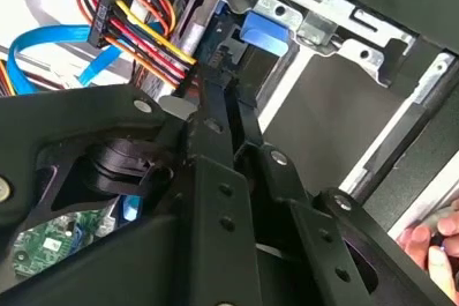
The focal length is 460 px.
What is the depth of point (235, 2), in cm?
15.9
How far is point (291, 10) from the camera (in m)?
0.15
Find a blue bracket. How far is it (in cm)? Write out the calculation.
Pixel: (269, 35)
Opposite edges: (243, 24), (289, 43)
Span in pixels = √((289 − 243)² + (43 − 24)²) = 50 px
True span ≈ 1.7 cm
Depth = focal length × true span ÷ span in pixels = 460 × 1.7 ÷ 50 = 15.6 cm
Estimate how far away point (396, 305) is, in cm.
9.8
